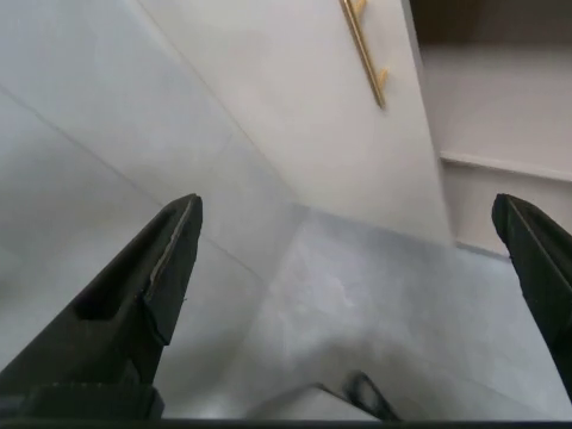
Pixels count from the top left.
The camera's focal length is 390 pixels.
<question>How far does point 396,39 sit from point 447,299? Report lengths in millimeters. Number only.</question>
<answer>663</answer>
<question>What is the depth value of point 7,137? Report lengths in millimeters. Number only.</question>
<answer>542</answer>
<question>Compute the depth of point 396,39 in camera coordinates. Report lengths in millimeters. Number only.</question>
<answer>383</answer>
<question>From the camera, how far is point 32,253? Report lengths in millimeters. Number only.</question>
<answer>609</answer>
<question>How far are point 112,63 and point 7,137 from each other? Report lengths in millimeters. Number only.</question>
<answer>172</answer>
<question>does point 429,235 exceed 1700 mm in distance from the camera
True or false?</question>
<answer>false</answer>
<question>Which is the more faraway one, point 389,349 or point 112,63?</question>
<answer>point 389,349</answer>
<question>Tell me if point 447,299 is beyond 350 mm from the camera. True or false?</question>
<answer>true</answer>
